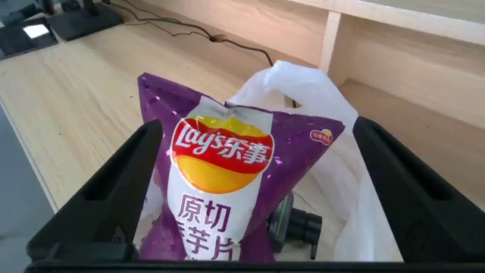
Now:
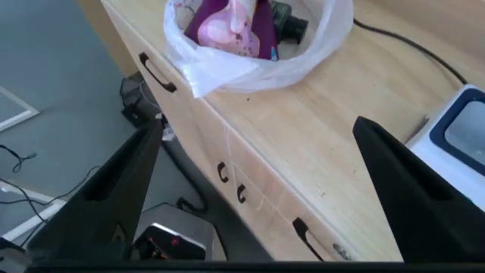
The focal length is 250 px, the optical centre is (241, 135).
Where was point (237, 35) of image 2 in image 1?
out of view
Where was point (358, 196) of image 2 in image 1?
out of view
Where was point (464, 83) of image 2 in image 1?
out of view
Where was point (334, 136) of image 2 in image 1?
out of view
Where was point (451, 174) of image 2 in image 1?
out of view
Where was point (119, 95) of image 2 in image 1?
hidden
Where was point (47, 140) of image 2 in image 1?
out of view
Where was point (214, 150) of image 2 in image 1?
out of view
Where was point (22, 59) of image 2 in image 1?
out of view
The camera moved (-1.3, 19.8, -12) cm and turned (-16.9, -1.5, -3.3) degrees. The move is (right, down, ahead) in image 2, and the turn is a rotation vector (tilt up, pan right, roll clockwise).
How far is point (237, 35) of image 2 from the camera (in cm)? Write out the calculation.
In image 1: out of view, so can't triangulate
Depth by eye ≈ 30.9 cm
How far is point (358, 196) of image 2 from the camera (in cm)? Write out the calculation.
In image 1: out of view, so can't triangulate
Depth by eye ≈ 30.6 cm
